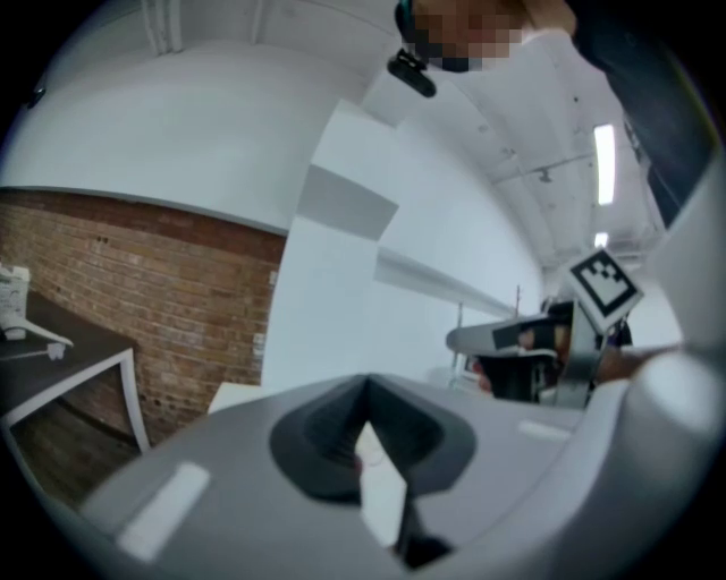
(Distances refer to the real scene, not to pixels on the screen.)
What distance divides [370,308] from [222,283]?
0.765 meters

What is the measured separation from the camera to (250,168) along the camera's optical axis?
22.73 inches

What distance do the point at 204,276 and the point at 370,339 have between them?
2.980 feet

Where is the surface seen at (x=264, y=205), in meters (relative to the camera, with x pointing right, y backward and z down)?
(-0.416, -0.618, -0.348)

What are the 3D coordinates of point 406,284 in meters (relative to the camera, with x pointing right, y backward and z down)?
(0.284, -1.116, -0.022)

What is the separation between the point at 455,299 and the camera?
4.519 ft

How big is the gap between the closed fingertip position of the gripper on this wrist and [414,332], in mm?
1111

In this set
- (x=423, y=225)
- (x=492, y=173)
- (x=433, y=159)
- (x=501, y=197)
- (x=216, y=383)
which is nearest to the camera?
(x=216, y=383)

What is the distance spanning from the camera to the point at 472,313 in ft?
4.981

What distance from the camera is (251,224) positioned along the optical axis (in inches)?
25.32

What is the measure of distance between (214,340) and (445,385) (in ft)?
5.511

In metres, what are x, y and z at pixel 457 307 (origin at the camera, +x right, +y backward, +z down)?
(0.827, -1.390, 0.172)

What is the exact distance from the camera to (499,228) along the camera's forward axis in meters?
1.737

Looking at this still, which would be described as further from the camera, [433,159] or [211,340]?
[433,159]

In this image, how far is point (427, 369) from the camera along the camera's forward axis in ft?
3.912

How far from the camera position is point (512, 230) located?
2035 mm

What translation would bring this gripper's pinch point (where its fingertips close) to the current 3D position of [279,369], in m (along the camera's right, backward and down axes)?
(-0.333, -0.472, 0.263)

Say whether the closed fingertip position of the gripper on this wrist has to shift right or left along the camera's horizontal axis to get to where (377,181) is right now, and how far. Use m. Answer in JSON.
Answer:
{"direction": "right", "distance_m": 0.047}

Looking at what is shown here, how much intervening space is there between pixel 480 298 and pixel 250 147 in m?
2.176

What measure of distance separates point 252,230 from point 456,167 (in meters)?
1.828

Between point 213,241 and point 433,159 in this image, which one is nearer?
point 213,241

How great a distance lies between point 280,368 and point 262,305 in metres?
0.310

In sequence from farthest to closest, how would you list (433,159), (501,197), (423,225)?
(501,197) → (433,159) → (423,225)

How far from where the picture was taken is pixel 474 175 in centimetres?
154.6

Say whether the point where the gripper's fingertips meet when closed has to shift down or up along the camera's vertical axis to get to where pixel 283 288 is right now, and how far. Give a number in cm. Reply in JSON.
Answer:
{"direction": "up", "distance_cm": 5.3}

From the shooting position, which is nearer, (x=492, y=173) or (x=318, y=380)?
(x=318, y=380)

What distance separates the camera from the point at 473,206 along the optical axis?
1410 mm
